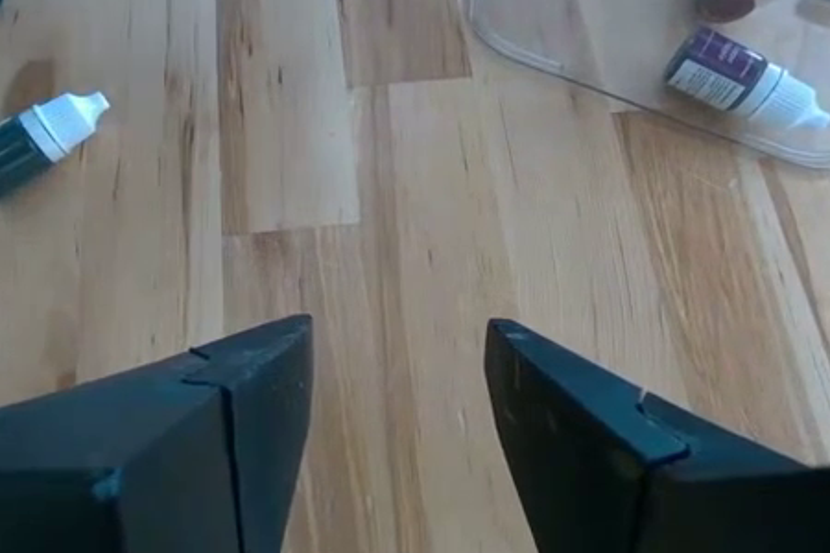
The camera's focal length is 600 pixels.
If paper is unrolled rightward across the image from beyond both, which of the white cap at (792, 109) or the white-tipped bottle at (30, 142) vanishes under it second? The white cap.
If you traced a finger across the picture starting from its left side, would it hit the white-tipped bottle at (30, 142) after the white cap at (792, 109)? No.
